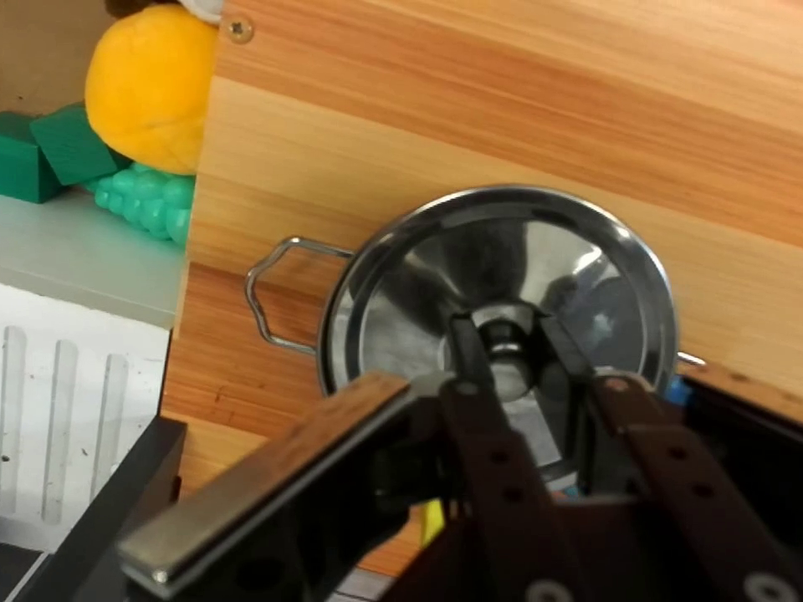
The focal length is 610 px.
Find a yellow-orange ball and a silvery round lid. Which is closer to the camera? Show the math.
Yellow-orange ball: pixel (151, 63), depth ≈ 21.9 cm
Silvery round lid: pixel (508, 252), depth ≈ 17.2 cm
Compare the depths: 17.2 < 21.9
Answer: silvery round lid
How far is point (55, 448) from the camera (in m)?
0.24
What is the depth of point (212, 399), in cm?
22.8
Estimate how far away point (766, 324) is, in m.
0.20
